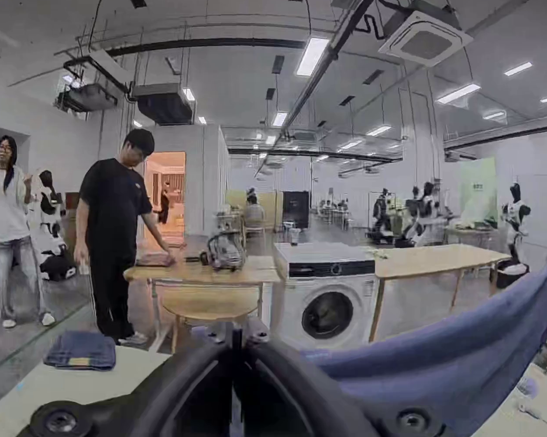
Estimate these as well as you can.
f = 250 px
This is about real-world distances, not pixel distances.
Measured point to point, point (388, 274) and point (339, 295) are 37 centimetres apart.
When point (430, 145) and point (388, 274) are compared by distance to the camera, the closer is point (388, 274).
Point (217, 0) sits 369 centimetres from the camera.
Ranking point (380, 220) and point (17, 234) by depth, the farther comes out as point (380, 220).
The direct distance between point (17, 234) and point (380, 220) works out to 753 centimetres.
Between point (156, 198) and point (339, 295), the one that lies farther from the camera is point (156, 198).
The segment joining point (156, 198) and point (430, 145) has a length of 781 centimetres.
